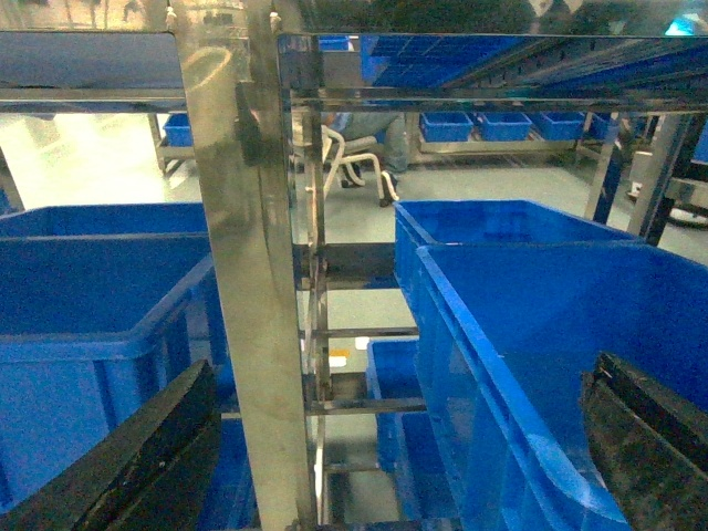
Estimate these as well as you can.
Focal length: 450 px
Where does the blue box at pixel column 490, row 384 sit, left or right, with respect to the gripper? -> right
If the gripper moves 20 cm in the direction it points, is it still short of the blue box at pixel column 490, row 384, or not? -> no
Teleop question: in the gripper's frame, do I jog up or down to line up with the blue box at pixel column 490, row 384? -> down
